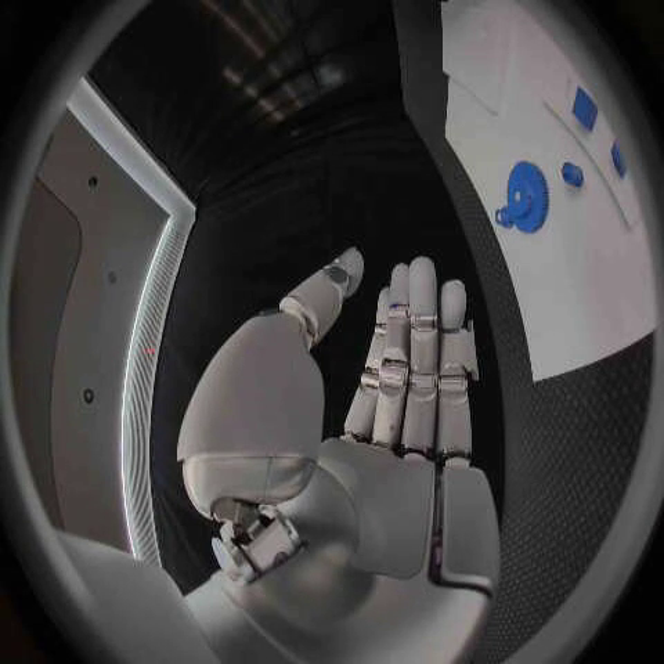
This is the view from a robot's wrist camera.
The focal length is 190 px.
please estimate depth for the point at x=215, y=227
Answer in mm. 1167 mm
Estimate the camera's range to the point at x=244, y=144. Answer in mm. 1085 mm
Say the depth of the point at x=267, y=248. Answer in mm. 901 mm
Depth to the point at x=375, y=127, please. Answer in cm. 88.7 cm
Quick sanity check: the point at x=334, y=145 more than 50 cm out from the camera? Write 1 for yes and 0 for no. 1
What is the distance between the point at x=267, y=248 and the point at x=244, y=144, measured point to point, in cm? 91.6 cm
